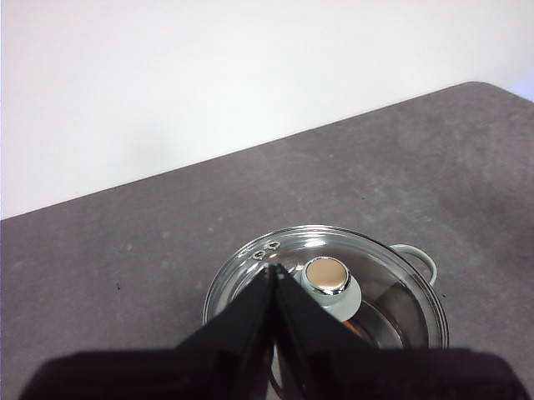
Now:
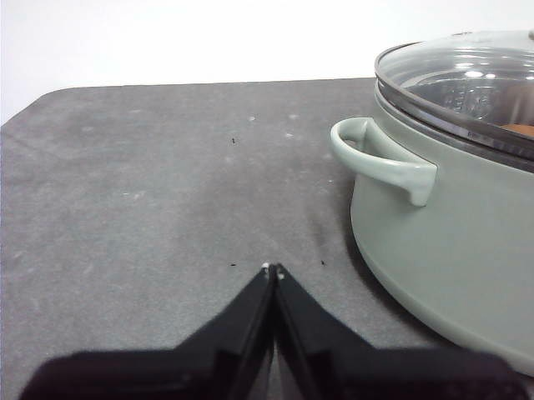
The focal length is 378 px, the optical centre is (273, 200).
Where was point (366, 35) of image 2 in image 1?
[213, 127]
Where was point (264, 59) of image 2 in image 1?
[127, 166]
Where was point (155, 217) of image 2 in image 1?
out of view
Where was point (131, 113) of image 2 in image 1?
[15, 270]
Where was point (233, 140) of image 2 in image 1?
[119, 285]
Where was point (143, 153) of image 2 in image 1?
[42, 328]
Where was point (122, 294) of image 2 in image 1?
out of view
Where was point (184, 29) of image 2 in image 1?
[42, 164]
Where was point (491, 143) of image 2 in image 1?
out of view
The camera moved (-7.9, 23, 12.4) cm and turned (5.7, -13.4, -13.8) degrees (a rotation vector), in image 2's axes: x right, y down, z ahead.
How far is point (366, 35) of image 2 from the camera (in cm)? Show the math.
In image 1: (213, 127)
Lens distortion: small
With the camera's turn undone = (213, 127) rotated by (-5.7, 13.4, 13.8) degrees = (316, 164)
Parallax in y = 164 − 35 = 129 px
Pixels from centre = 164 − 200 = -36 px
Depth = (focal length × move down − pixels from centre × move ahead) / parallax = (378 × 23 − (-36) × 12.4) / 129 = (8694 − (-446.4)) / 129 = 9140.4 / 129 = 70.9 cm
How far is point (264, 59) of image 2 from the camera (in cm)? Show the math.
In image 1: (127, 166)
Lens distortion: small
With the camera's turn undone = (127, 166) rotated by (-5.7, 13.4, 13.8) degrees = (229, 183)
Parallax in y = 183 − 59 = 124 px
Pixels from centre = 183 − 200 = -17 px
Depth = (focal length × move down − pixels from centre × move ahead) / parallax = (378 × 23 − (-17) × 12.4) / 124 = (8694 − (-210.8)) / 124 = 8904.8 / 124 = 71.8 cm
